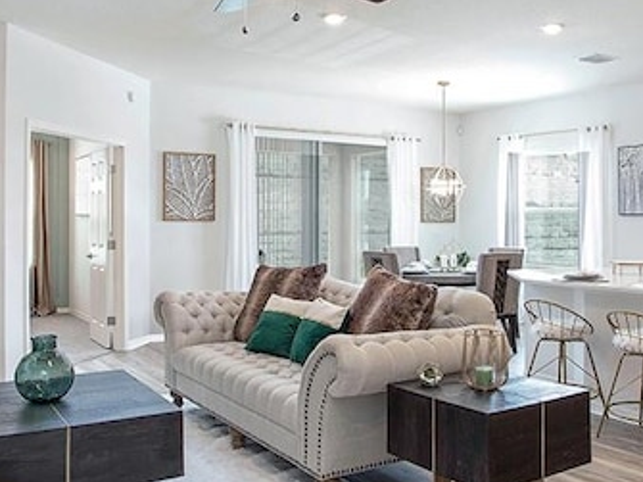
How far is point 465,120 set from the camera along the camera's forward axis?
10.0 m

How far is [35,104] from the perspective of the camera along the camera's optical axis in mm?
5677

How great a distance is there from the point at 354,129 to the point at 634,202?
3291 mm

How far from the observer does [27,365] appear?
10.9ft

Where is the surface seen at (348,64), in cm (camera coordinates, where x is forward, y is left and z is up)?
(703, -24, 165)

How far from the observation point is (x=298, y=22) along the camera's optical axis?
5539 mm

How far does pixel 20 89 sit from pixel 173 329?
2.27m

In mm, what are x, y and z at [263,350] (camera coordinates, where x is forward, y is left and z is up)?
(4417, 359, -679)

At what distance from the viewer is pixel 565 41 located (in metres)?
6.21

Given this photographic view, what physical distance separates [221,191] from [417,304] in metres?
4.72

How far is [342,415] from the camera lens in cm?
326

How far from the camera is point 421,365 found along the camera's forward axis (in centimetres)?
326

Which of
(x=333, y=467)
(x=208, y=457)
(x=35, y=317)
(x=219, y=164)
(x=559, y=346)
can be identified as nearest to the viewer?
(x=333, y=467)

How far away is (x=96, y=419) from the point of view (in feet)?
10.1

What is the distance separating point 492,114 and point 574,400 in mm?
7170

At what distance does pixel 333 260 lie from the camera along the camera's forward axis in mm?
9753

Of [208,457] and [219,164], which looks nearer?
[208,457]

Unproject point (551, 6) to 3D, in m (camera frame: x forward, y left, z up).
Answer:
(5.23, -1.56, 1.59)

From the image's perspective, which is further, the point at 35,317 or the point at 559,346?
the point at 35,317

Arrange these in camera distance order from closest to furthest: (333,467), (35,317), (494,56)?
(333,467) < (494,56) < (35,317)

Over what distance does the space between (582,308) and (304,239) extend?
15.5 feet

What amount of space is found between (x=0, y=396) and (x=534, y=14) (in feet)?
14.3
